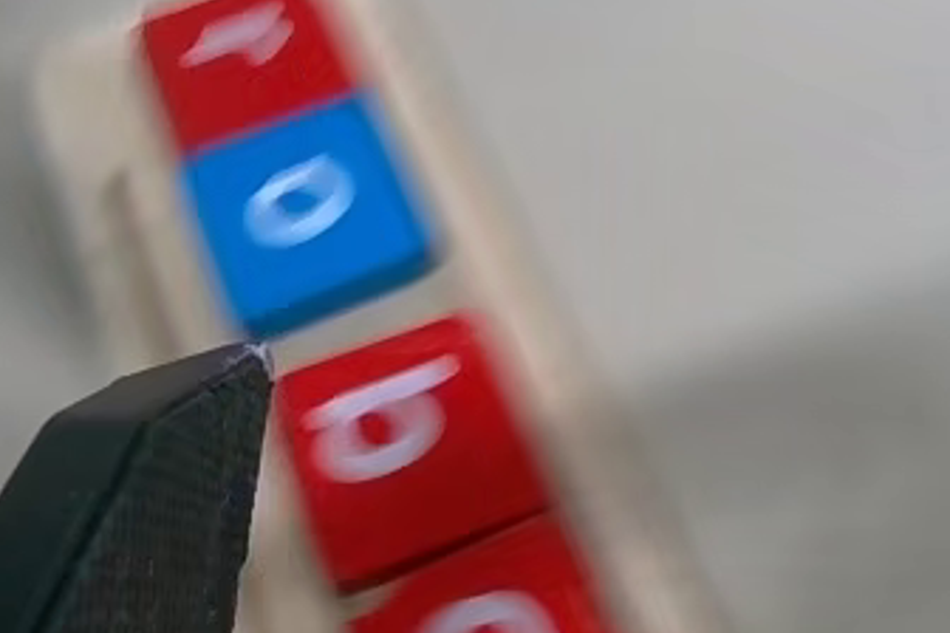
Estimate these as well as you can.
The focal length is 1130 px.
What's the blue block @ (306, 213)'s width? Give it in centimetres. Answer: about 3.0 centimetres
